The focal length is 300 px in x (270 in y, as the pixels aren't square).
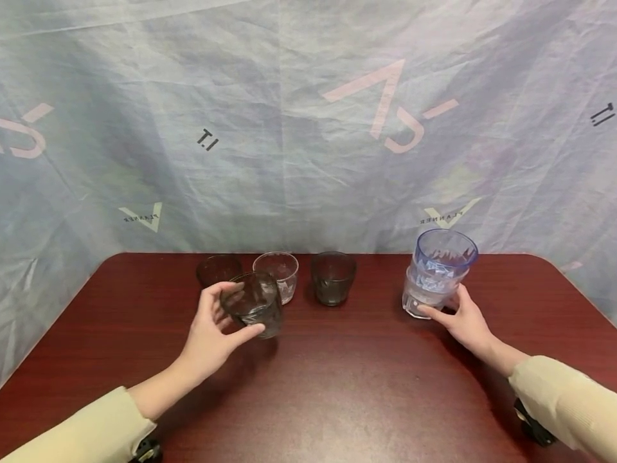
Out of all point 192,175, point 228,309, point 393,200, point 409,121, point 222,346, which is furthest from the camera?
point 393,200

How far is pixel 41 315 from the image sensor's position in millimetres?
506

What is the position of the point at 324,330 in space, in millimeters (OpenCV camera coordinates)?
(28, 195, 544)

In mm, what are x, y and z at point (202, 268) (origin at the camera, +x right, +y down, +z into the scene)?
(-198, 77, 553)

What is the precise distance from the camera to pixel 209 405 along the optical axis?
1.402 ft

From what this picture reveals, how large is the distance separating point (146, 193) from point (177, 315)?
0.919 ft

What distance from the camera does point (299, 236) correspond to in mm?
661

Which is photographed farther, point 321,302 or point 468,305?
point 321,302

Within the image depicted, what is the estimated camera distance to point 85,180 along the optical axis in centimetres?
56.4

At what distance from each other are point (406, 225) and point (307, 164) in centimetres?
27.3

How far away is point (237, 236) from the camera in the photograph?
0.653 meters

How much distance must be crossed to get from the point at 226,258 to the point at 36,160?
1.231ft

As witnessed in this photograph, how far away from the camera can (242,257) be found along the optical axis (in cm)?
58.2

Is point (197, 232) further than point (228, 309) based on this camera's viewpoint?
Yes

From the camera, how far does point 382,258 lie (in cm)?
69.8

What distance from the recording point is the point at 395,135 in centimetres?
48.4

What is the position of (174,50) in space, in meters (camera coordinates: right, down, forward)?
(-0.184, -0.276, 0.406)

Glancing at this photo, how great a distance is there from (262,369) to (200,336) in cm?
15.8

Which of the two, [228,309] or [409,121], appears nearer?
[228,309]

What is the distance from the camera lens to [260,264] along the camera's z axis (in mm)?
587

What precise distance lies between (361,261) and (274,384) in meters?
0.344

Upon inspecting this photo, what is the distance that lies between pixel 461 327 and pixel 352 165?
0.331 meters

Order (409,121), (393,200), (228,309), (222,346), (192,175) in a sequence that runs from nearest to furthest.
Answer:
(222,346) < (228,309) < (409,121) < (192,175) < (393,200)
